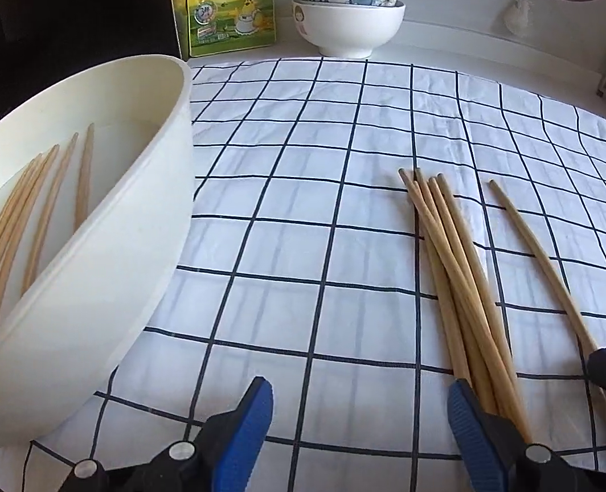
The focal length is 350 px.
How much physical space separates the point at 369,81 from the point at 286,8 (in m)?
0.228

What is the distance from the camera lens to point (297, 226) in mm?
198

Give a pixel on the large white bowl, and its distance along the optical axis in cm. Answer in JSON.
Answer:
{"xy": [132, 267], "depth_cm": 12.6}

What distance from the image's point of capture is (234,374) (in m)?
0.144

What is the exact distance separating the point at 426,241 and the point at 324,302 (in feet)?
0.223

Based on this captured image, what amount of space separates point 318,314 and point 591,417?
0.148 m

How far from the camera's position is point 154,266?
0.473ft

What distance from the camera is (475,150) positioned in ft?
0.812

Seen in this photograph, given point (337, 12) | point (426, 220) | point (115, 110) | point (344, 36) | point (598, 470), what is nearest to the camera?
point (598, 470)

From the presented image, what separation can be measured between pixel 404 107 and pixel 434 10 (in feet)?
0.873

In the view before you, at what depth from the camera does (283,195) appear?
8.52 inches

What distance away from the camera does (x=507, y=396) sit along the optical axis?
4.71 inches

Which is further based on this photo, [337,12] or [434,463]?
[337,12]

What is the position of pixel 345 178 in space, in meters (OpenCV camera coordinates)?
(0.027, -0.045, 0.225)

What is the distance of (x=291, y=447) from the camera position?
0.121 meters

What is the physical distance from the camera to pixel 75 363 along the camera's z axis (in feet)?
0.354

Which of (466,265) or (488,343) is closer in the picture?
(488,343)

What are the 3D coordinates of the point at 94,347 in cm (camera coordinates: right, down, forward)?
(-8.5, 3.6, 11.6)
